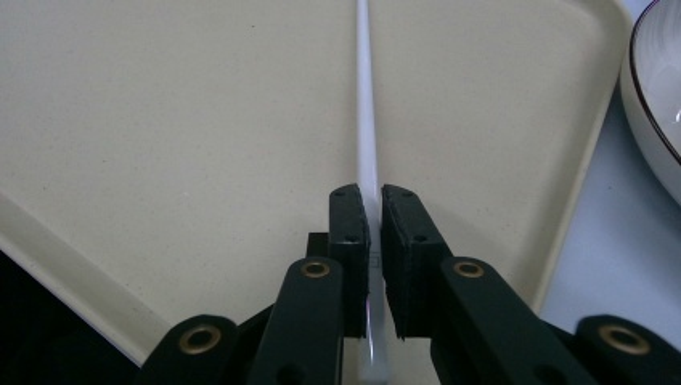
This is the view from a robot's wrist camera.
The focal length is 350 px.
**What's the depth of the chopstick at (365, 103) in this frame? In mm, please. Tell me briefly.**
Around 152 millimeters.

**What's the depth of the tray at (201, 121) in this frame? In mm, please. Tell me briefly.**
Around 149 millimeters.

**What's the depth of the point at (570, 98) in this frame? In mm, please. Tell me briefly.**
Around 163 millimeters.

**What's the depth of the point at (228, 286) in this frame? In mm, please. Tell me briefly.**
Around 118 millimeters.

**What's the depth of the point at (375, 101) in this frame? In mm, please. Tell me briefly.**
Around 158 millimeters.

